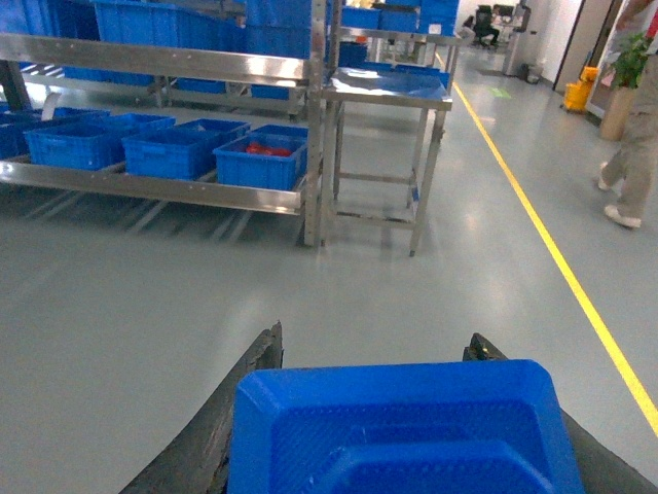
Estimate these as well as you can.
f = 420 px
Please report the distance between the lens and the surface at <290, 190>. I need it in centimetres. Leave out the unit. 187.3
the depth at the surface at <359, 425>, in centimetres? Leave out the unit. 6.1
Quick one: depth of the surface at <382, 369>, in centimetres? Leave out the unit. 6.5
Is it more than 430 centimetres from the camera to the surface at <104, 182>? No.
